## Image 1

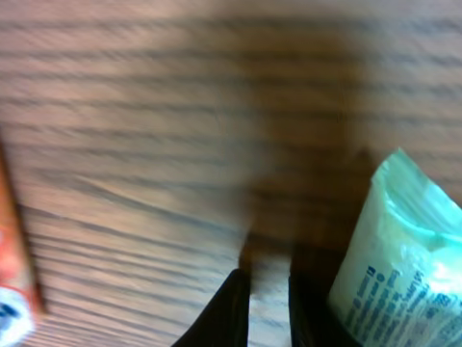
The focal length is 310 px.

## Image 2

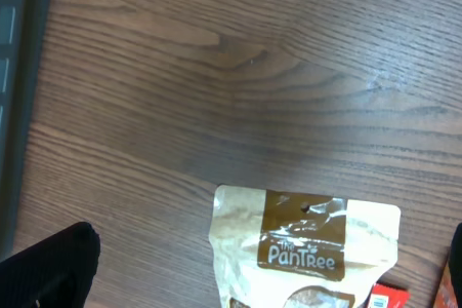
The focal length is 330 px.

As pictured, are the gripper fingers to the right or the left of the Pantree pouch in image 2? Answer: left
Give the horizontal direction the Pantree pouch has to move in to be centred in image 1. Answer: right
